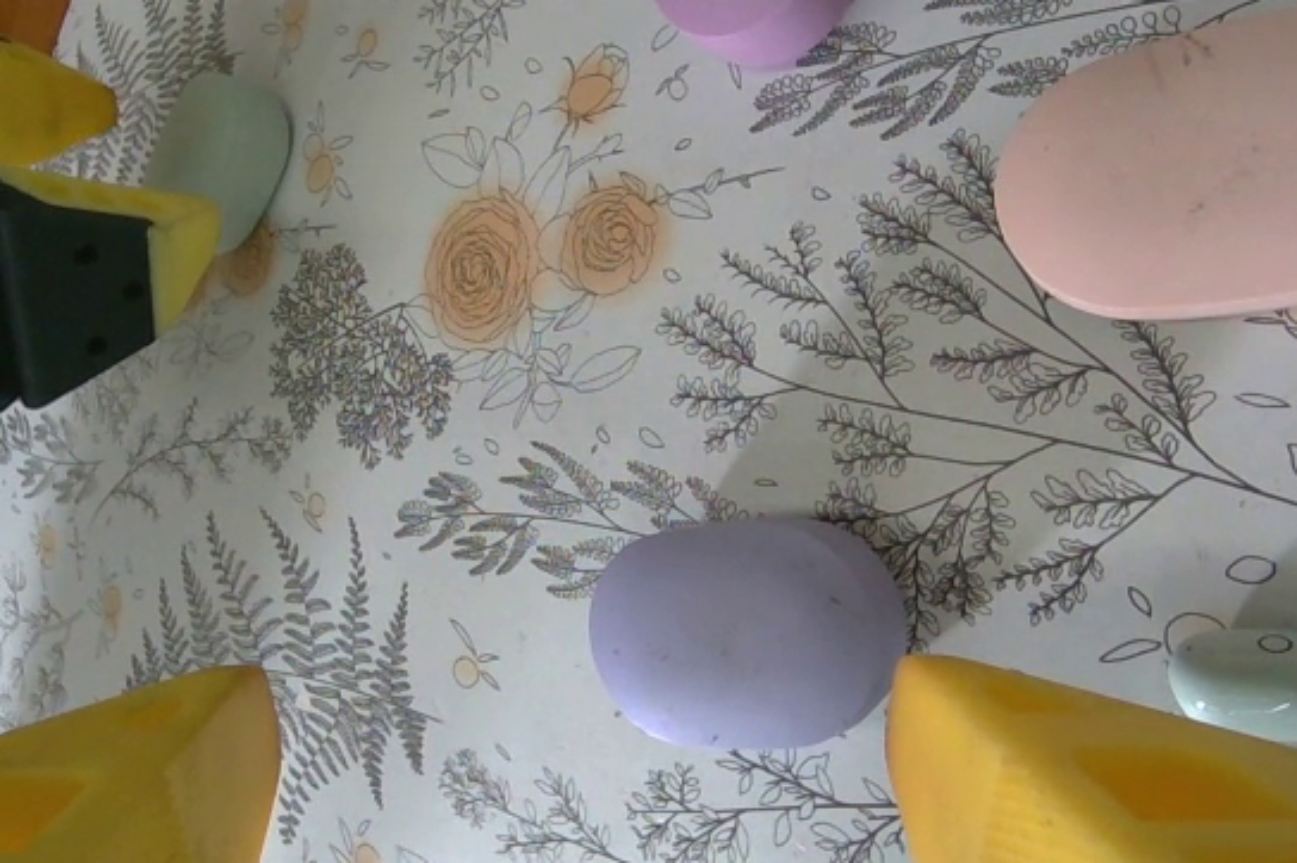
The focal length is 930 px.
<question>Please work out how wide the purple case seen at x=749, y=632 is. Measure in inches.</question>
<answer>My estimate is 1.6 in.</answer>
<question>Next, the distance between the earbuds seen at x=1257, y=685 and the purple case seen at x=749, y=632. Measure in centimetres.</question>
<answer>Somewhere around 7.6 cm.</answer>
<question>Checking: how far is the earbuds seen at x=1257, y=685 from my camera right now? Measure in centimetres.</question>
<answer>13.9 cm or so.</answer>
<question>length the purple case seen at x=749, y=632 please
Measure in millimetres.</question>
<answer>It measures roughly 59 mm.</answer>
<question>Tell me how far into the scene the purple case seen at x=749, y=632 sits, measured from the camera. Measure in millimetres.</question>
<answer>Somewhere near 163 mm.</answer>
